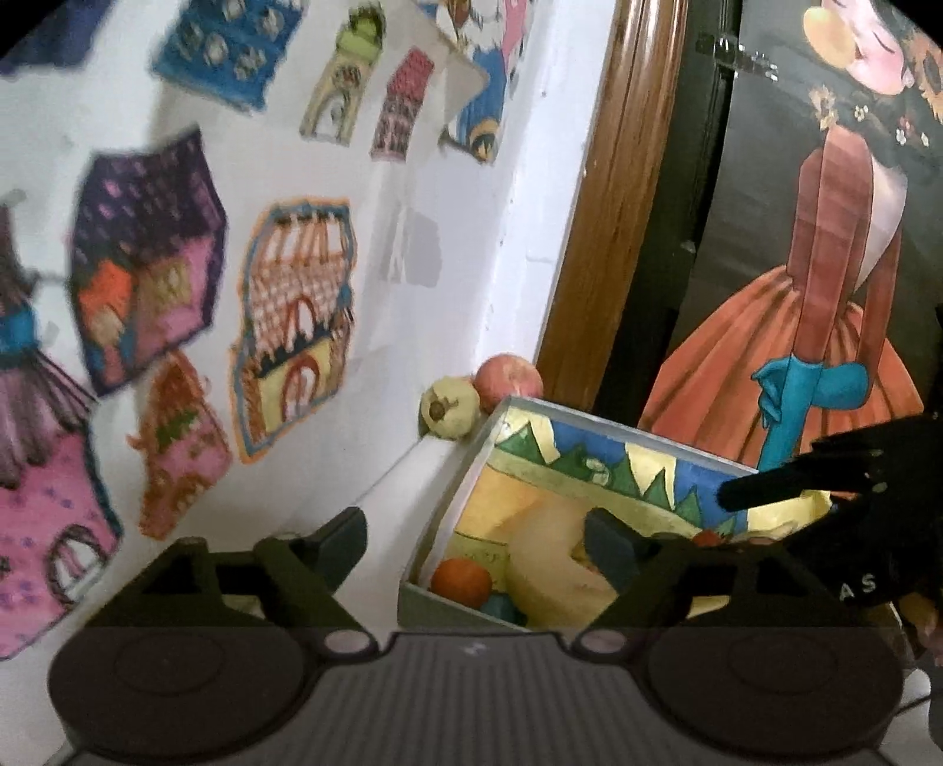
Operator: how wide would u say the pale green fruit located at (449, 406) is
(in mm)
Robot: 52
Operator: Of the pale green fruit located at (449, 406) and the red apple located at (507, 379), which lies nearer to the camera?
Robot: pale green fruit
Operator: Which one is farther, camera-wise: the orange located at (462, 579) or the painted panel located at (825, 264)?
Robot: painted panel
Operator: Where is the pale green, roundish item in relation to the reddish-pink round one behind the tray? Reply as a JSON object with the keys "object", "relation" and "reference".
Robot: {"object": "pale green round item", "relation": "next to", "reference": "reddish-pink round item"}
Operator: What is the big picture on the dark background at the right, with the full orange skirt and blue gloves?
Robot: It is a poster of a woman in a dress.
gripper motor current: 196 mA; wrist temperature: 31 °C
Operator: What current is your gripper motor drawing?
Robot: 196 mA
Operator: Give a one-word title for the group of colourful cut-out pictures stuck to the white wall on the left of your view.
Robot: Houses
